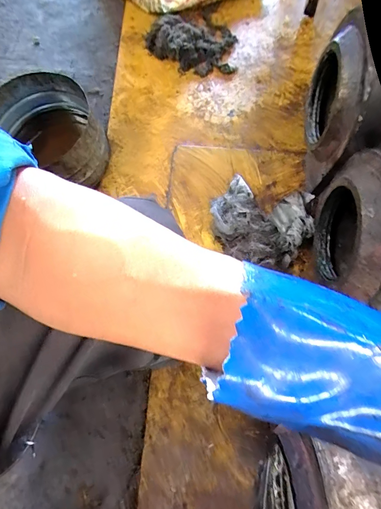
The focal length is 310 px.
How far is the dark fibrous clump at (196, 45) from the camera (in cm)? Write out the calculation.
Endpoints: (144, 36), (232, 48)
Actual size ≈ 25.6 cm
Size in the image = √((232 − 144)² + (48 − 36)²) = 89 px
Distance = focal length × actual size ÷ size in the image = 310 × 25.6 ÷ 89 = 89.2 cm
